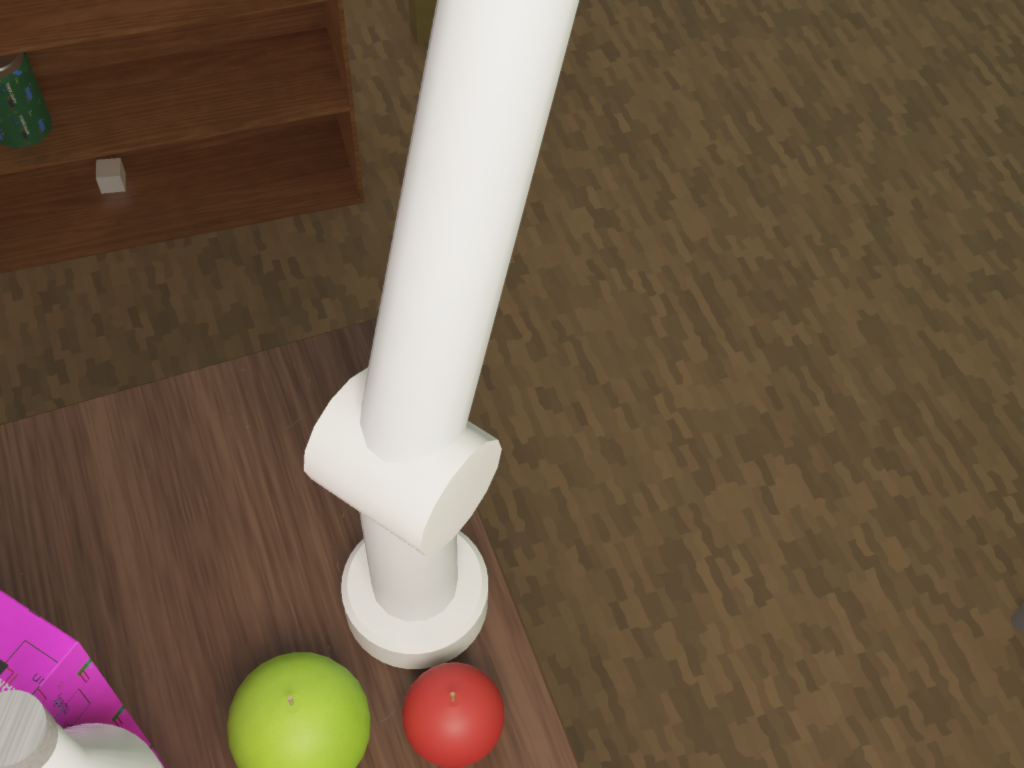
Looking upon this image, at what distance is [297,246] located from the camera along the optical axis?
6.387ft

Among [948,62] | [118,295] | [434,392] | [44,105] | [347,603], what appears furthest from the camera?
[948,62]

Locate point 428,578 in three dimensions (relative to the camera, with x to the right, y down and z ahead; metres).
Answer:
(-0.049, 0.113, 0.766)

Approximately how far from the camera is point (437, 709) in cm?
76.5

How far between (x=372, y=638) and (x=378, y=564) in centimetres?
7.6

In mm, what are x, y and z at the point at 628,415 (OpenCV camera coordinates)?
(160, 43, 1807)

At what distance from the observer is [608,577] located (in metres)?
1.679

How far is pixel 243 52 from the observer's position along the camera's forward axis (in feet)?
6.133

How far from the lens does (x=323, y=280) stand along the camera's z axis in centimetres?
191.5

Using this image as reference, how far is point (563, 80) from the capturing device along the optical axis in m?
2.140

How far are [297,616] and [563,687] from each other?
80.5 centimetres

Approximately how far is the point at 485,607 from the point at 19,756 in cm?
37.5

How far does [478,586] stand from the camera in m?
0.829

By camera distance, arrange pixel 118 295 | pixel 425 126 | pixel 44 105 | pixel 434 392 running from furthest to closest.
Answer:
1. pixel 118 295
2. pixel 44 105
3. pixel 434 392
4. pixel 425 126

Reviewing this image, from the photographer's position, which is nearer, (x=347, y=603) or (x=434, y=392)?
(x=434, y=392)

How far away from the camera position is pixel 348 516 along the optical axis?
891mm

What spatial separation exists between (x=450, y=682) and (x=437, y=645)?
0.040 metres

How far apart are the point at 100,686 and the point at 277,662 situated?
126mm

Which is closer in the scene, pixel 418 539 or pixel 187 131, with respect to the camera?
pixel 418 539

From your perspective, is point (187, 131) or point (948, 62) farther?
point (948, 62)

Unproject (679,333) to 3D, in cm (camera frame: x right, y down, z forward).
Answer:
(24.0, -7.2, 188.2)

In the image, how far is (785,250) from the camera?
6.451ft

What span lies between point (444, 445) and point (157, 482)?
32.4 centimetres
